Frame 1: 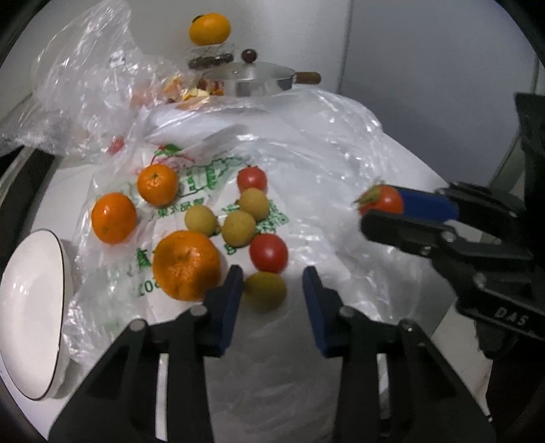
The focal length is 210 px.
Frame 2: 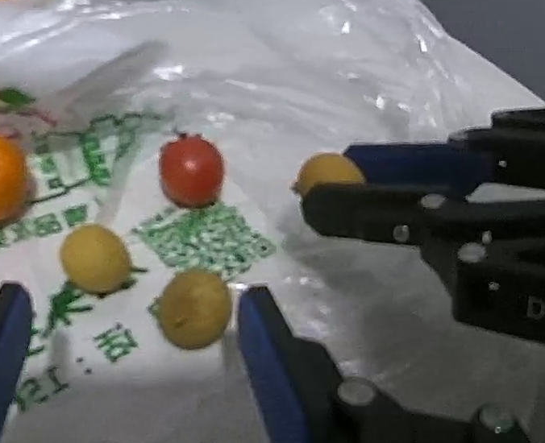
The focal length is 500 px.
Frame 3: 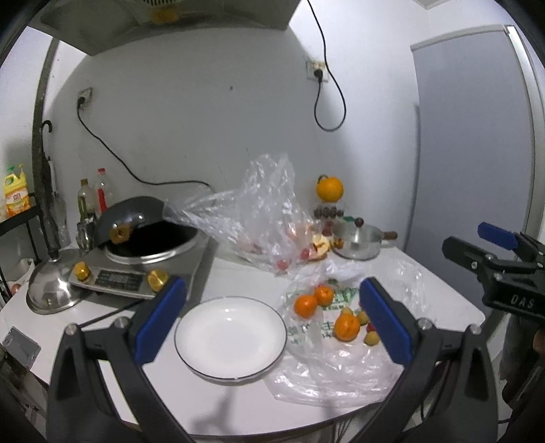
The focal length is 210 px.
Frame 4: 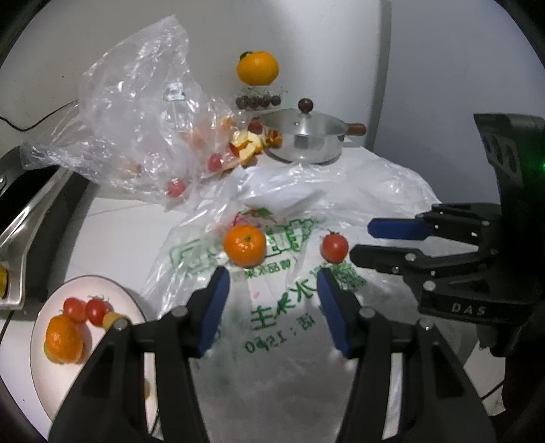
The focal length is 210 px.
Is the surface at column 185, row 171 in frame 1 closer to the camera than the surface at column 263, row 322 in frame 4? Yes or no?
No.
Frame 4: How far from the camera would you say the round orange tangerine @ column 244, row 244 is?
About 18.3 centimeters.
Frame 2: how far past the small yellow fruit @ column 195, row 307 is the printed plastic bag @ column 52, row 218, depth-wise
About 3.5 centimeters.
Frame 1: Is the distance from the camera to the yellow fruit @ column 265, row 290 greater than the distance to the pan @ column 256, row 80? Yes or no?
No.
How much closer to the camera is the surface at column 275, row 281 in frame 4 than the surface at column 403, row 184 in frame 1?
3.5 centimeters.
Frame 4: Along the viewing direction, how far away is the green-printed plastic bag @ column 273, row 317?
About 16.4 centimeters.
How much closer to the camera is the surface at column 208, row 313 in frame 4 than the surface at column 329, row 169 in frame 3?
71.4 centimeters.
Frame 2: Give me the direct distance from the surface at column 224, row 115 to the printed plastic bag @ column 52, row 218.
About 9.6 centimeters.
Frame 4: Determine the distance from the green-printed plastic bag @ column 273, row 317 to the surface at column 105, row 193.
About 36.3 centimeters.
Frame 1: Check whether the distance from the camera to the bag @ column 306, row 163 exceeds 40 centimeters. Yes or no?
No.
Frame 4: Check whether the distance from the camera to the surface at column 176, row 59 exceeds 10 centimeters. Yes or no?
Yes.
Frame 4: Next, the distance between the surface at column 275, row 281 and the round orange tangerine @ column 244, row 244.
About 4.6 centimeters.
